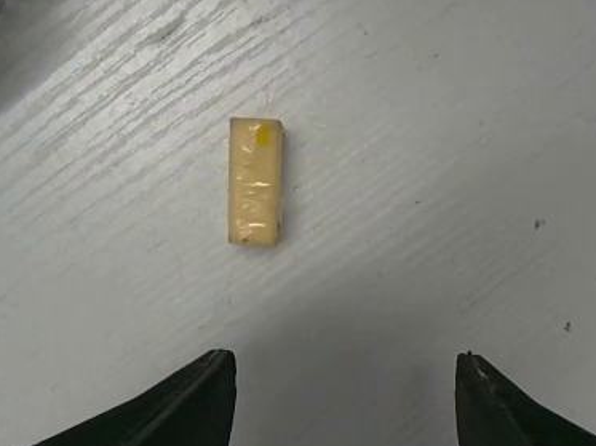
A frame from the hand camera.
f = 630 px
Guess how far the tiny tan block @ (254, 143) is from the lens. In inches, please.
It's 6.2 in away.
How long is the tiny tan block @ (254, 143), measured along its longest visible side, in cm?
Around 3.1 cm, longest side.
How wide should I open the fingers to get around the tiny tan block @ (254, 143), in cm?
Best guess: 1.3 cm.
